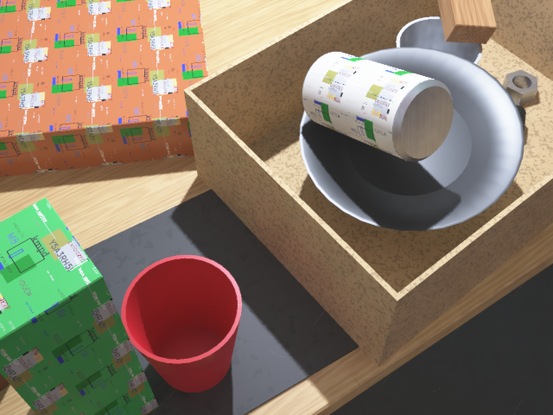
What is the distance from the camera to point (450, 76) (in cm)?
65.1

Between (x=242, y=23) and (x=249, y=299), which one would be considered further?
(x=242, y=23)

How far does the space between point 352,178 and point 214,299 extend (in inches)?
6.43

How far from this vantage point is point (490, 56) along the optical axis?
0.79 metres

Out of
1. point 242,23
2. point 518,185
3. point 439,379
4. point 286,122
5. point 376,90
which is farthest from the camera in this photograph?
point 439,379

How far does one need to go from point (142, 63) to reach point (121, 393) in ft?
1.14

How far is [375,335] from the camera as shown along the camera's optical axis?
547 millimetres

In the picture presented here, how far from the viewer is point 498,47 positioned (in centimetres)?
79.5

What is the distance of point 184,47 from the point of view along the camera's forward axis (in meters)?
0.72

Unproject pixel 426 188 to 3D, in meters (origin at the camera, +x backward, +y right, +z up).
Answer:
(-0.607, 0.131, 0.016)

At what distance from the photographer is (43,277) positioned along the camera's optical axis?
38.4 cm

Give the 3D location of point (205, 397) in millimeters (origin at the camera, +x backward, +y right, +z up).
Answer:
(-564, -58, -154)

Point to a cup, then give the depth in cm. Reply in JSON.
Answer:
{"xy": [184, 320], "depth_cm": 58.8}

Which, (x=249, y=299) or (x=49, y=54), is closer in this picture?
(x=249, y=299)

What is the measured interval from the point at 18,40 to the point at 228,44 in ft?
0.75

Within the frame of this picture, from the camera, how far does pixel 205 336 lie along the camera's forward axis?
1.934 ft

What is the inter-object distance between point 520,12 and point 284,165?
12.13 inches

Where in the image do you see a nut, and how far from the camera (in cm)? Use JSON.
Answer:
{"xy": [522, 82], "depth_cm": 75.3}

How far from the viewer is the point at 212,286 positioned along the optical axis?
1.800 ft
